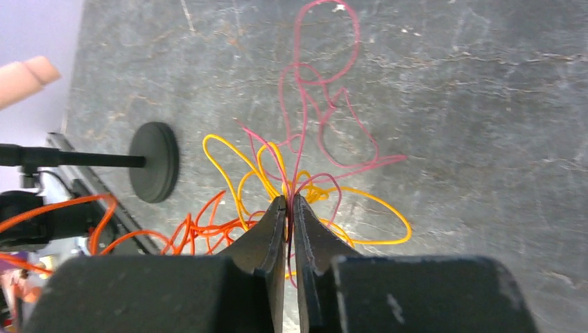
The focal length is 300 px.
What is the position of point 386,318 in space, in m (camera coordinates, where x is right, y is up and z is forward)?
(0.009, -0.015, 0.030)

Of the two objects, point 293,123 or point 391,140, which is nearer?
point 391,140

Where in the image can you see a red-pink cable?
(297,163)

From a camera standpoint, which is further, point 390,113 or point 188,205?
point 188,205

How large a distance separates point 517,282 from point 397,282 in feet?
0.042

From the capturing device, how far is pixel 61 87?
695 mm

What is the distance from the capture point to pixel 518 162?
18.6cm

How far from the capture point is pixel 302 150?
0.283m

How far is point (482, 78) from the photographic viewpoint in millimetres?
198

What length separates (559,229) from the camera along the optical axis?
0.572ft

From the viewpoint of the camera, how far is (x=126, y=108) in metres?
0.489

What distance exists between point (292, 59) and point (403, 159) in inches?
5.72

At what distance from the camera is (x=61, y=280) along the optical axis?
0.032 m

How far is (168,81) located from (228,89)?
0.412ft

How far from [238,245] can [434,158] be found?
0.177 m

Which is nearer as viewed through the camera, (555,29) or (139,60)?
(555,29)

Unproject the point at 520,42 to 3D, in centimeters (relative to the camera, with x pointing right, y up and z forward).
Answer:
(14.3, 7.8, 18.6)

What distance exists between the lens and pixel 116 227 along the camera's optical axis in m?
0.494
